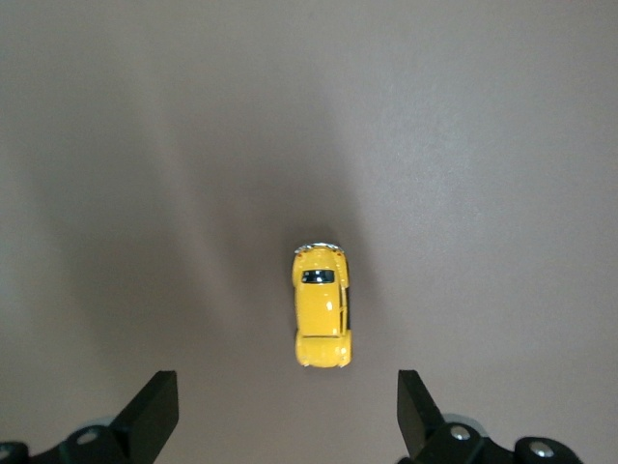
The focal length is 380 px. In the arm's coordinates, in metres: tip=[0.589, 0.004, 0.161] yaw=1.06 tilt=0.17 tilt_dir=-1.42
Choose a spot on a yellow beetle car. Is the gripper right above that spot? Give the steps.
Yellow beetle car: pixel (321, 280)
Spot straight below the gripper: (321, 284)
Offset right in the picture: about 0.000 m
Offset up in the picture: about 0.002 m
Picture right, in the arm's axes = (cos(yaw), sin(yaw)) = (cos(1.06), sin(1.06)) = (0.489, 0.872)
Picture up, in the arm's axes = (-sin(yaw), cos(yaw)) = (-0.872, 0.489)
Move = offset right * picture right + offset up * picture up = 0.000 * (0.489, 0.872) + 0.002 * (-0.872, 0.489) = (-0.002, 0.001) m
Target = tip + move = (0.589, 0.004) + (-0.002, 0.001) = (0.587, 0.005) m
Length of the move = sqrt((-0.002)^2 + 0.001^2) = 0.002 m
Lined up (within 0.02 m)? 0.002 < 0.02, so yes
